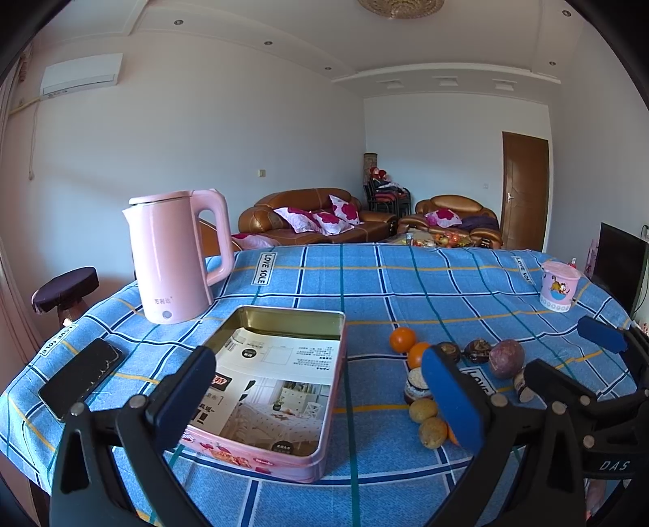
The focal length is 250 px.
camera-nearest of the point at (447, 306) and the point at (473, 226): point at (447, 306)
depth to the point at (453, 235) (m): 2.00
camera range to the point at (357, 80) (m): 3.13
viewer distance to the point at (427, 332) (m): 0.33
